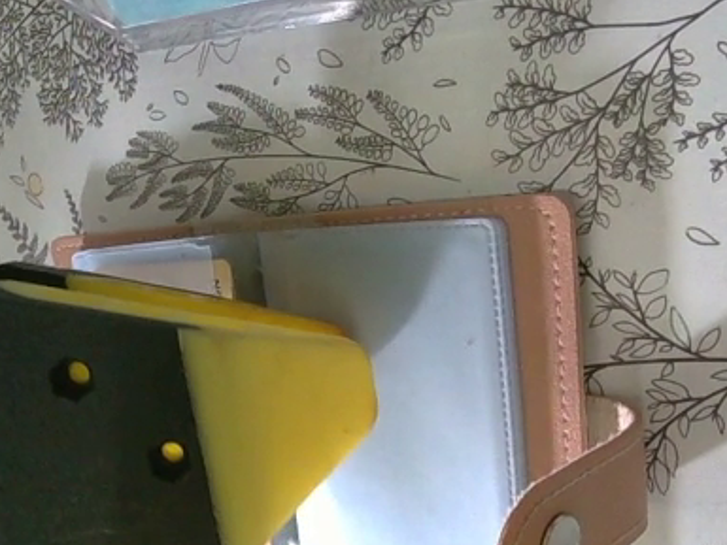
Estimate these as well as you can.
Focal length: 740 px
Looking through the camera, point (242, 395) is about 11 centimetres away.
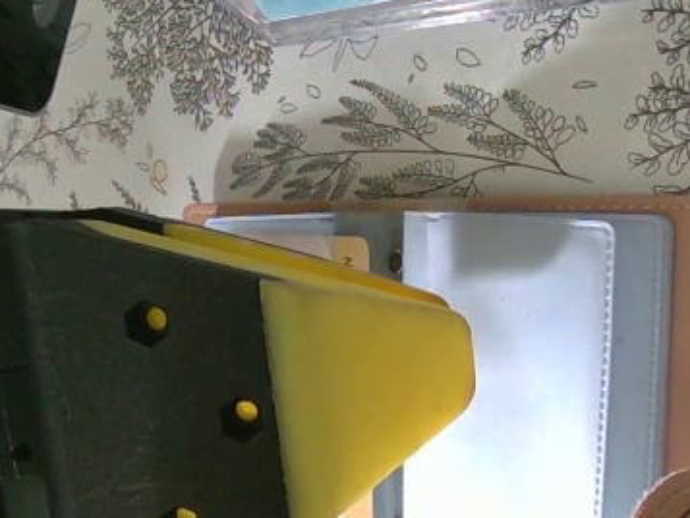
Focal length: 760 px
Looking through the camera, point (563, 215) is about 16 centimetres away.
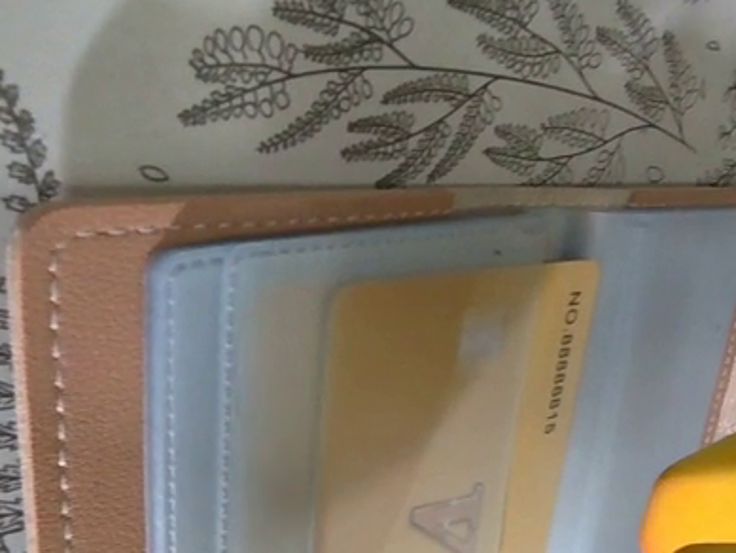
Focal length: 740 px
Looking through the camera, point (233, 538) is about 9 centimetres away.
